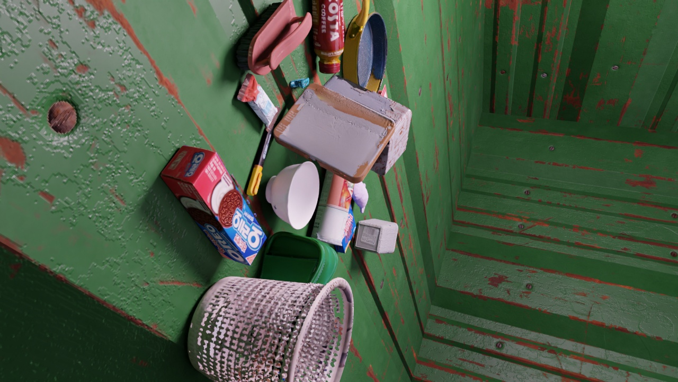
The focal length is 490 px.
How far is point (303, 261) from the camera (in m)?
0.825
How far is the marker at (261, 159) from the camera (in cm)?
79.4
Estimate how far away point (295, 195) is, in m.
0.816
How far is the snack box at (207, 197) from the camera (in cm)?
67.6
